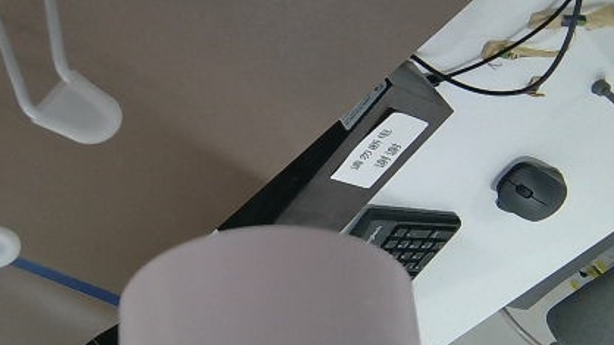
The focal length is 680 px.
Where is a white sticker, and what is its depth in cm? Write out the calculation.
Position in the image: (382, 150)
Edge pixels: (348, 182), (410, 116)
Apparent size = sqrt((410 - 348)^2 + (182 - 116)^2) = 91 px
Actual size: about 7.8 cm
Distance = focal length * actual size / apparent size = 680 * 7.8 / 91 = 58.3 cm
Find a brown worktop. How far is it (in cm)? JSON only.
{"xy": [307, 56], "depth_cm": 42.7}
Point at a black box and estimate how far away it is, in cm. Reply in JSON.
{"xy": [293, 210], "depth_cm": 59.3}
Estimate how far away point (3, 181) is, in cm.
42.3
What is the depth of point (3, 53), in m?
0.356
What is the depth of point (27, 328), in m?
0.537
